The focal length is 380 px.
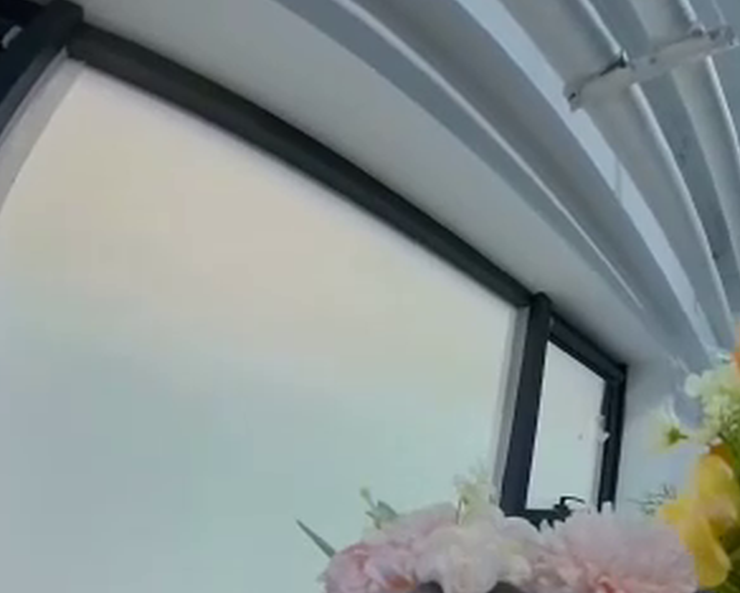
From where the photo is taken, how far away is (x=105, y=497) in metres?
0.639

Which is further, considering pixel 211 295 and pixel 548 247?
pixel 548 247

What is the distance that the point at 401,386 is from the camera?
107.9cm

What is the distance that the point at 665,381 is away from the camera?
5.378ft

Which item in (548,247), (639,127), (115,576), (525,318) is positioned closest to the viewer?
(115,576)

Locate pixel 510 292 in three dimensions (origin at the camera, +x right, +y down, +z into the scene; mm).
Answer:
(520, -28, 1381)

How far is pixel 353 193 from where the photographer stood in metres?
1.101

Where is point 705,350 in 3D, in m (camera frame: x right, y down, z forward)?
(2.045, 0.228, 1.786)

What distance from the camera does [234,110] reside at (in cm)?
92.5

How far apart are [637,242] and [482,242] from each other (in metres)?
0.663

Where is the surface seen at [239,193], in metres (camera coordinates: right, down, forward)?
(-0.316, -0.252, 0.957)

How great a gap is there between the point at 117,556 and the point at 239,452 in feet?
1.104

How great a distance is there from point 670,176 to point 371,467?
4.066 feet

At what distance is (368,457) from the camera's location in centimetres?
96.7

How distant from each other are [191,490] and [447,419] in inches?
29.74

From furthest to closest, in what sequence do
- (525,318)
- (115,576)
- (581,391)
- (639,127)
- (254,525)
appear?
(581,391)
(525,318)
(639,127)
(254,525)
(115,576)

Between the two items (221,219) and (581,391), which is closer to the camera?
(221,219)

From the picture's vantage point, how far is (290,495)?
0.832 meters

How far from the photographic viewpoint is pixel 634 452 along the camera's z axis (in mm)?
1573

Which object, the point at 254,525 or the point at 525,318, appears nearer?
the point at 254,525

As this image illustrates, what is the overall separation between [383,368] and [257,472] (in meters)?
0.437

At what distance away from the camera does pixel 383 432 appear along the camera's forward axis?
101.2 centimetres

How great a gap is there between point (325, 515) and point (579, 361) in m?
1.368
